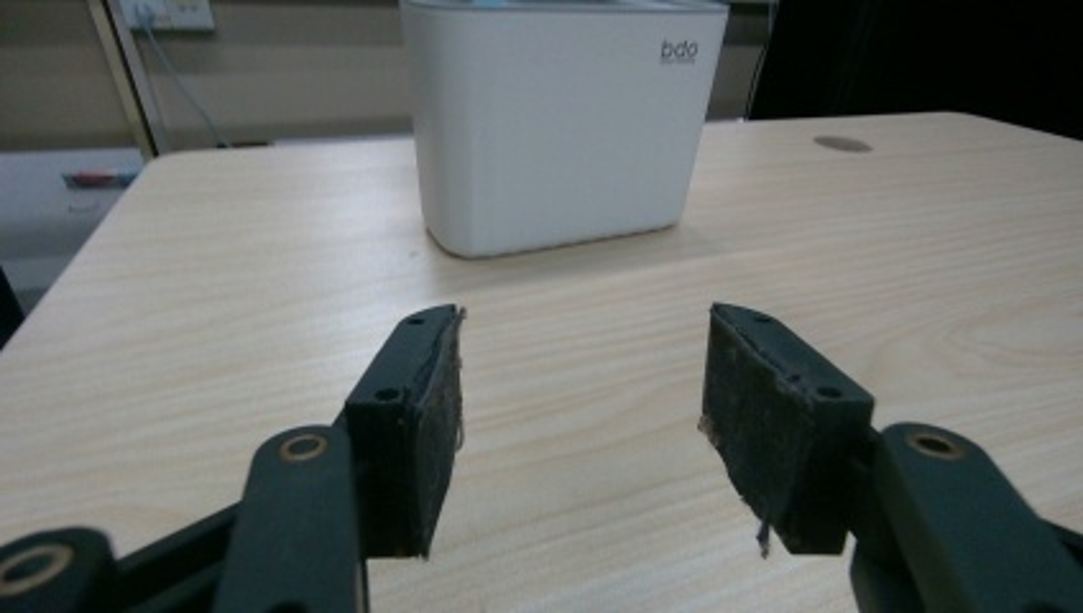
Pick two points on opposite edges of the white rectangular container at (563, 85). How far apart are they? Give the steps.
Actual size ≈ 14.1 cm
Opposite edges: (415, 128), (701, 128)
Size in pixels = 701 - 415 = 286 px
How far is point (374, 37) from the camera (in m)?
1.400
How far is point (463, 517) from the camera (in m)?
0.148
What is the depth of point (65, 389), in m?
0.180
